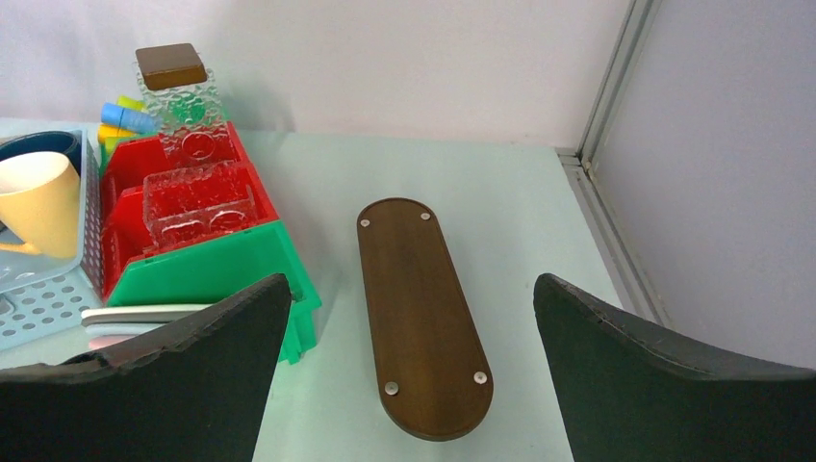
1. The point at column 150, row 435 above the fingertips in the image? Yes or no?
no
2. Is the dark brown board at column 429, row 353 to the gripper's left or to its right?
right
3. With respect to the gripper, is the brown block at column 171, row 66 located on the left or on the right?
left
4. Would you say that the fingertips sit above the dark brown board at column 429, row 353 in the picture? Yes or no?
yes
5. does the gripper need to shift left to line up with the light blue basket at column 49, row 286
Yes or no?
yes
